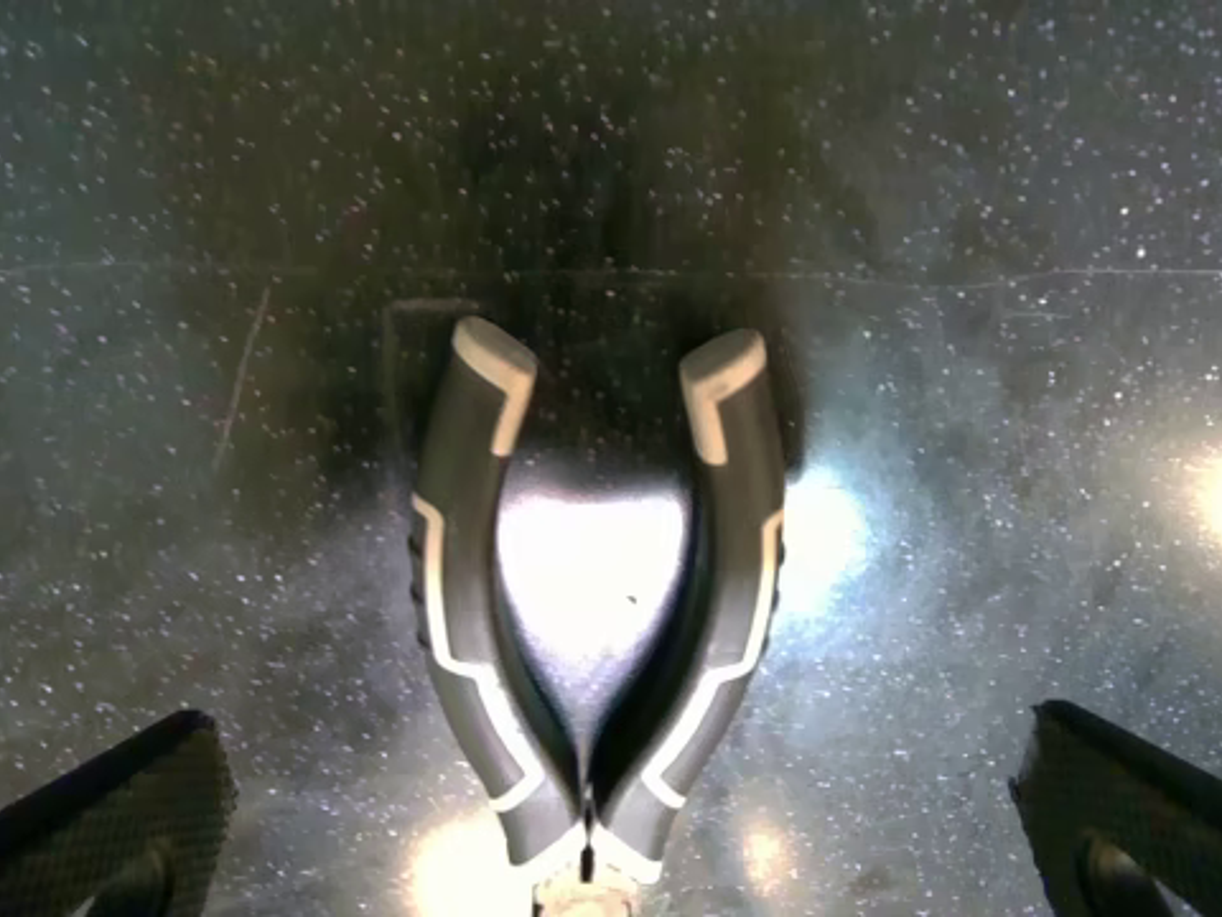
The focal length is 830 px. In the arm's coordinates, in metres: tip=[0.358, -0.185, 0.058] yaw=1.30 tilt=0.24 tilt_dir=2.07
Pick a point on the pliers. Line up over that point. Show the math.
Pliers: at (472, 576)
Where the gripper would land: (577, 589)
Offset right in the picture ~ -0.017 m
Offset up in the picture ~ 0.011 m
Picture right, in the arm's axes = (cos(yaw), sin(yaw)) = (cos(1.30), sin(1.30)) = (0.267, 0.964)
Picture up, in the arm's axes = (-sin(yaw), cos(yaw)) = (-0.964, 0.267)
Move = offset right * picture right + offset up * picture up = -0.017 * (0.267, 0.964) + 0.011 * (-0.964, 0.267) = (-0.015, -0.013) m
Target = tip + move = (0.358, -0.185) + (-0.015, -0.013) = (0.343, -0.198) m
Length of the move = sqrt((-0.015)**2 + (-0.013)**2) = 0.01985 m
Lined up before moving (within 0.02 m)? 0.01985 < 0.02, so yes
